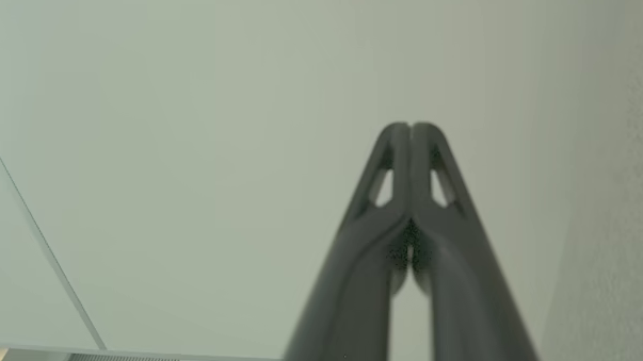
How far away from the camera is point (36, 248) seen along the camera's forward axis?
111.2cm

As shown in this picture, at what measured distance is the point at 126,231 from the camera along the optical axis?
1.066 meters

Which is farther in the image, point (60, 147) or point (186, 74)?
point (60, 147)

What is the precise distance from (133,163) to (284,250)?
30.8cm

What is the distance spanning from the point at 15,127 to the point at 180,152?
0.865 feet

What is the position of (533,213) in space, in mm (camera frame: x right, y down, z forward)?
(366, 61, 873)

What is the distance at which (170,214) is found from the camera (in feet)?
3.334

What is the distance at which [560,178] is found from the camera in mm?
810

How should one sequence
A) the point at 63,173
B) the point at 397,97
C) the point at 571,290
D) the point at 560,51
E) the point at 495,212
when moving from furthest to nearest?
1. the point at 63,173
2. the point at 495,212
3. the point at 397,97
4. the point at 560,51
5. the point at 571,290

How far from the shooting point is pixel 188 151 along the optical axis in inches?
35.62

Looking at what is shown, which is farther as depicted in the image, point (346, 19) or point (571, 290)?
point (346, 19)

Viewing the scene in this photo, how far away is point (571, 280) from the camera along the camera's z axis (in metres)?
0.459

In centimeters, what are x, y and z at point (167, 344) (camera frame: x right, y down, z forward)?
(-33.8, 36.6, 131.3)

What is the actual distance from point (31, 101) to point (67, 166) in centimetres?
13.3

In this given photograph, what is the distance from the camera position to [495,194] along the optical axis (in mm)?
858

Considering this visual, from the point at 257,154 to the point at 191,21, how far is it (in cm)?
24.3

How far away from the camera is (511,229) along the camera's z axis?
0.907m

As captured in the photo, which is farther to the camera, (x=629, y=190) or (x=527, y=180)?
(x=527, y=180)

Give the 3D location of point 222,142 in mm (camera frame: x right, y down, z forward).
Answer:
(-156, -64, 880)

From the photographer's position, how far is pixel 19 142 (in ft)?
3.102

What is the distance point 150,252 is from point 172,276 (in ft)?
0.244

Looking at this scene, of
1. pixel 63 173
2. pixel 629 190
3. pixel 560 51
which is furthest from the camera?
pixel 63 173

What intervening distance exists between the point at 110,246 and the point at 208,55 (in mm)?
505
